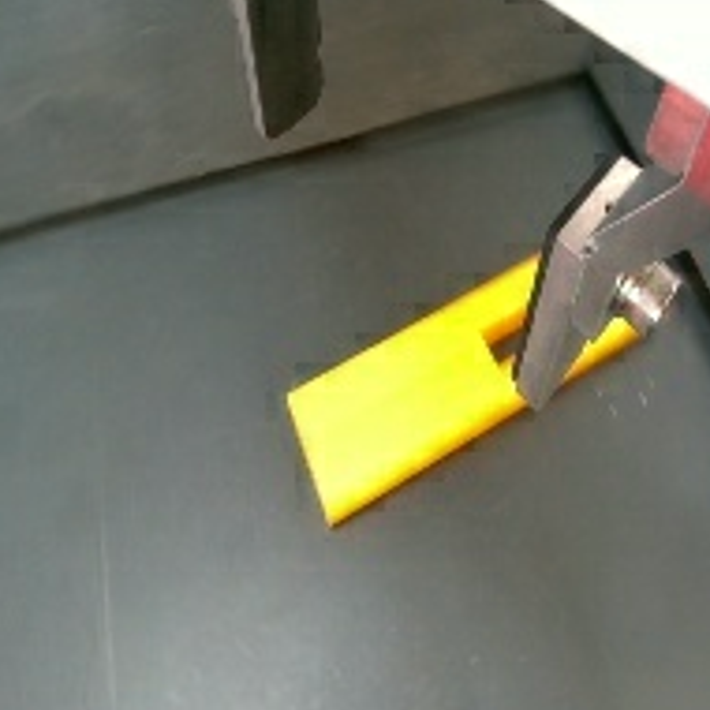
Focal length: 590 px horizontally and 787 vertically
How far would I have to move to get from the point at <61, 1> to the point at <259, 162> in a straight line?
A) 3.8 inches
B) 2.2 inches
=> A)
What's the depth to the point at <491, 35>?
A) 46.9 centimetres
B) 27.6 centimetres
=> B)
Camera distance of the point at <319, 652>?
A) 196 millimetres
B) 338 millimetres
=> A)
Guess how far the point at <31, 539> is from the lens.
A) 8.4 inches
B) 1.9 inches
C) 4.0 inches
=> A)
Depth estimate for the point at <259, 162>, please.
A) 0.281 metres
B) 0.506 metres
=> A)
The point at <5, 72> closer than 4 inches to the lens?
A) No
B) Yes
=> A)
